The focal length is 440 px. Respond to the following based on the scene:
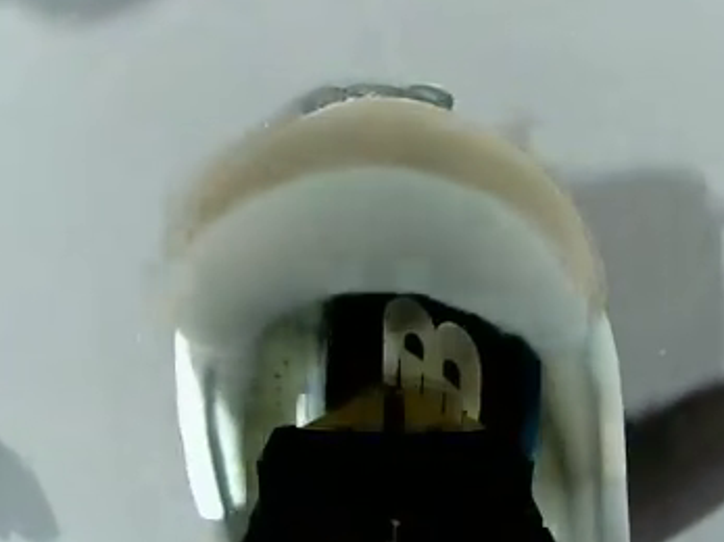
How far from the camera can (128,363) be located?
158 mm

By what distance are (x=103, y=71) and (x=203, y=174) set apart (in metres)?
0.071

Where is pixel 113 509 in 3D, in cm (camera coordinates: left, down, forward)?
(12.2, 11.7, 16.6)

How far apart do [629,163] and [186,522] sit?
23.8 centimetres

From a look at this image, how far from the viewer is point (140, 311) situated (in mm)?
156

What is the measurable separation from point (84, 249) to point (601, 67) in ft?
0.722

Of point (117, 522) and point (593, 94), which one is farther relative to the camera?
point (117, 522)

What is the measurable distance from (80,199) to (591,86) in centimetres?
20.9

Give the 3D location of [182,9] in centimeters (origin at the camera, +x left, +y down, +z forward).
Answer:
(7.7, -10.3, 14.7)

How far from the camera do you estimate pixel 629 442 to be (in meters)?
0.150

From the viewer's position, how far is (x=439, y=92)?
0.474 feet

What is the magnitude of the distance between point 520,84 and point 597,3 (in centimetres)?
5.7

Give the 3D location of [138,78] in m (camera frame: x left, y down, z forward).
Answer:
(0.093, -0.074, 0.150)

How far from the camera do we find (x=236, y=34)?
147 mm

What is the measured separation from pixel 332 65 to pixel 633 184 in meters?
0.122

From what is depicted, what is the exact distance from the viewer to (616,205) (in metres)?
0.144

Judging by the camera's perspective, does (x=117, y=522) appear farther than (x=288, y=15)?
Yes

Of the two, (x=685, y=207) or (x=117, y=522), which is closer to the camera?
(x=685, y=207)

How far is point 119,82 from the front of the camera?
0.150 meters

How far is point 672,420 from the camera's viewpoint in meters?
0.148

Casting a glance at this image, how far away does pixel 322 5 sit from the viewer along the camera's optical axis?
0.474 feet
